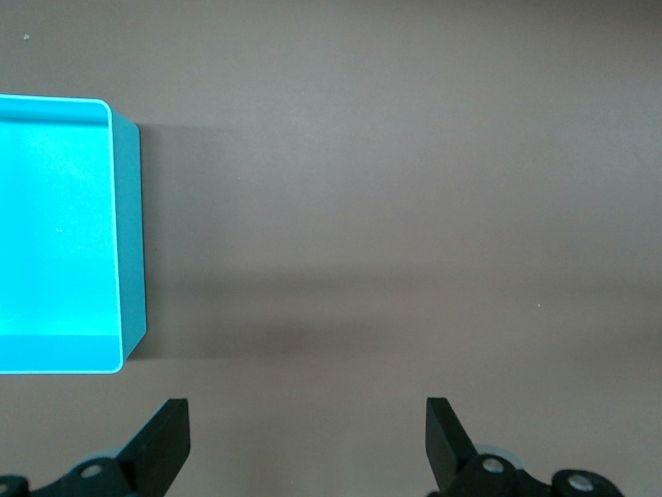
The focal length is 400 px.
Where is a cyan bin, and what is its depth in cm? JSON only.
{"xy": [72, 268], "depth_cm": 55.1}
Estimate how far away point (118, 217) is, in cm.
47.4
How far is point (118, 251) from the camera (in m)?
0.475
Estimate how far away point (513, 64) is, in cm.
55.1
